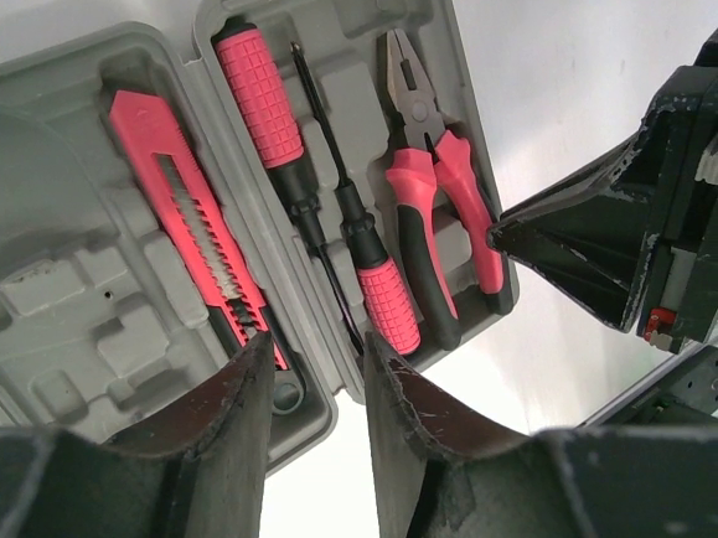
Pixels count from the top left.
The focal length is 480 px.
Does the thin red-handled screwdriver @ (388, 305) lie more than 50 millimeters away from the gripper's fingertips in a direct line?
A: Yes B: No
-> A
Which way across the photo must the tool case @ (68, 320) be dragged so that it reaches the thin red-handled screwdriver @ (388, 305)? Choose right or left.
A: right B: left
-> A
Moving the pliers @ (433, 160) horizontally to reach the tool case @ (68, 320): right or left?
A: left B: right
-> A
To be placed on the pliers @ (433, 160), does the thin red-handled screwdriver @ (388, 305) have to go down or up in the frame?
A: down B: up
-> B
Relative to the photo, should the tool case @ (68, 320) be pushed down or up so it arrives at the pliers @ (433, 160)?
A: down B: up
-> B
